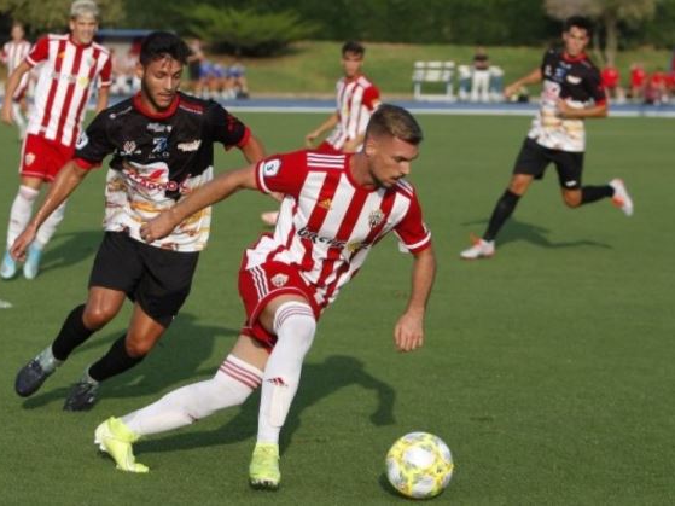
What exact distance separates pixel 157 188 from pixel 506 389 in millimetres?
2289

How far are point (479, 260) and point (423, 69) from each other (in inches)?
1711

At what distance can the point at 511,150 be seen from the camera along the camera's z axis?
26.9 metres

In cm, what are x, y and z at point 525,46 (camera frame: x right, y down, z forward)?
(818, -896, 6205)

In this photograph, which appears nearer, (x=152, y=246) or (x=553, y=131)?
(x=152, y=246)

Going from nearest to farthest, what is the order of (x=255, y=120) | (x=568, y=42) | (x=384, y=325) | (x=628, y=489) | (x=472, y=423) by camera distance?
(x=628, y=489) < (x=472, y=423) < (x=384, y=325) < (x=568, y=42) < (x=255, y=120)

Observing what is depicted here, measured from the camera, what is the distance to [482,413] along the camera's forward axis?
24.2 feet

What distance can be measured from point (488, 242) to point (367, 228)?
717 cm

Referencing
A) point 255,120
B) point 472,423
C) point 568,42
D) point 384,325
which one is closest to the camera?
point 472,423

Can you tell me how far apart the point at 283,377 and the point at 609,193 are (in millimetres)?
8884

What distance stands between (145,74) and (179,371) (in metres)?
2.14

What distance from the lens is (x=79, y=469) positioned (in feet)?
20.4

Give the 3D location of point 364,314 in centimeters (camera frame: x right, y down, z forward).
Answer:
(19, 44, 1031)

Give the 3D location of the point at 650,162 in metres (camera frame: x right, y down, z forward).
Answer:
(5.34, -1.55, 24.42)

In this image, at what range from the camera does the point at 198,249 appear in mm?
7250

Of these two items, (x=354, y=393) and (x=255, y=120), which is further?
(x=255, y=120)

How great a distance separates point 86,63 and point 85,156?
4.69 metres

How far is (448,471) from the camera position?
589 centimetres

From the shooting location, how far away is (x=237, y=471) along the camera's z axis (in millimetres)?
6216

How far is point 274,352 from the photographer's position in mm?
5858

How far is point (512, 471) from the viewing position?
630cm

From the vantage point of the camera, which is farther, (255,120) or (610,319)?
(255,120)

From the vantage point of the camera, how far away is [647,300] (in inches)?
437
